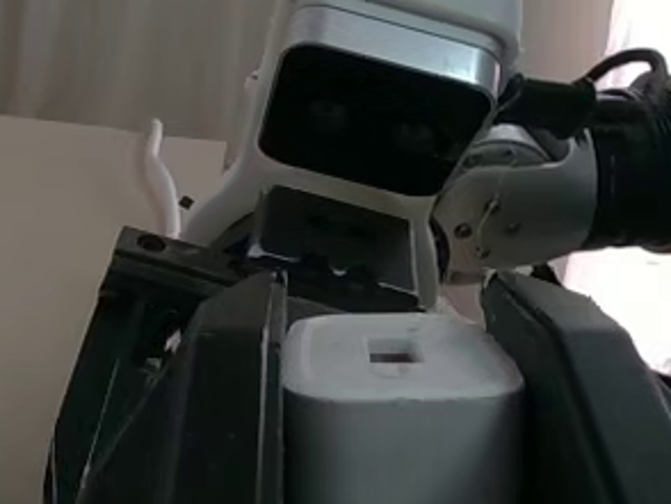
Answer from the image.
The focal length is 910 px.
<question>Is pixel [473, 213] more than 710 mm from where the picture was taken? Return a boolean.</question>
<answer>False</answer>
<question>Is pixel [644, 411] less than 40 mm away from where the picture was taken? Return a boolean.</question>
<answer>False</answer>
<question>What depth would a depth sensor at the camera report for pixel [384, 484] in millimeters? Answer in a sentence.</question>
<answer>Pixel [384, 484] lies at roughly 77 mm from the camera.</answer>
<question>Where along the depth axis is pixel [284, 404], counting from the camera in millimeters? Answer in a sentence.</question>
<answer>The range from the camera to pixel [284, 404] is 78 mm.</answer>
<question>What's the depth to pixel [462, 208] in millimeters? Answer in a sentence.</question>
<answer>From the look of it, pixel [462, 208] is 297 mm from the camera.</answer>
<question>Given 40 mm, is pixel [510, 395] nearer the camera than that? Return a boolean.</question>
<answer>False</answer>
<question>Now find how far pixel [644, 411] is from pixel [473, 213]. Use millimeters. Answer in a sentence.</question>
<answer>Between pixel [473, 213] and pixel [644, 411], the distance is 230 mm.</answer>
